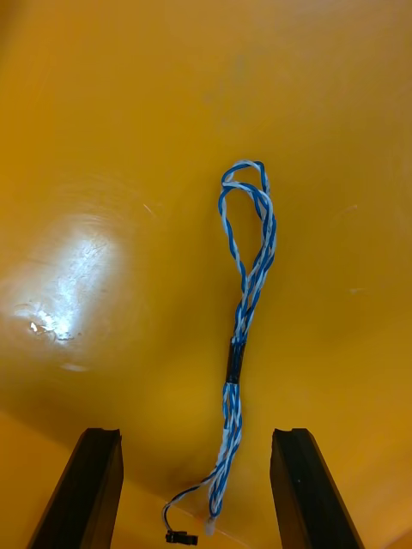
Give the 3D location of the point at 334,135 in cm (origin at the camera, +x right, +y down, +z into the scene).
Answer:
(4.4, -4.5, 10.8)

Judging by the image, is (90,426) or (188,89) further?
(90,426)

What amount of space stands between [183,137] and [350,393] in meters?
0.12

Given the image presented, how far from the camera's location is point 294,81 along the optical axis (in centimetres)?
10.3

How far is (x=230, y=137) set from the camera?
0.359ft

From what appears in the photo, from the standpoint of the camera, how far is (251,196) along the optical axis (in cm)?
11.4

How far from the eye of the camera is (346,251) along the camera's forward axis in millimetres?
122

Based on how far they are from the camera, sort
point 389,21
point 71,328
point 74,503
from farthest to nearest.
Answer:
point 71,328 → point 389,21 → point 74,503

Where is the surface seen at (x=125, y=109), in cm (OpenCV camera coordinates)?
(-2.3, -5.2, 10.7)

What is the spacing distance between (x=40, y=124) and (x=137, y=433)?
130mm

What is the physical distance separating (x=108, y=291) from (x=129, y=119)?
0.200 ft

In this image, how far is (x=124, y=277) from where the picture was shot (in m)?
0.13

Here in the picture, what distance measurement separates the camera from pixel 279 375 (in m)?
0.14

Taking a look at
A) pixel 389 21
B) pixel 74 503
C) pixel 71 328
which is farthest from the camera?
pixel 71 328

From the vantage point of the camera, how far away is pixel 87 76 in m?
0.10

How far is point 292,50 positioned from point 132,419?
152mm

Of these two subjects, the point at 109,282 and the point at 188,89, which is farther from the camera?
the point at 109,282

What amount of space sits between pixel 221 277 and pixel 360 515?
14.7cm

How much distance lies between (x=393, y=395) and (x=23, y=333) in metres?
0.16

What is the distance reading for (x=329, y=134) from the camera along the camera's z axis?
0.355 ft

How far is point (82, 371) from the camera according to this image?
0.465 ft

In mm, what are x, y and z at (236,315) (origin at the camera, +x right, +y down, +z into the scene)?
(14, 15, 127)

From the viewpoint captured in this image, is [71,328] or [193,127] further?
[71,328]
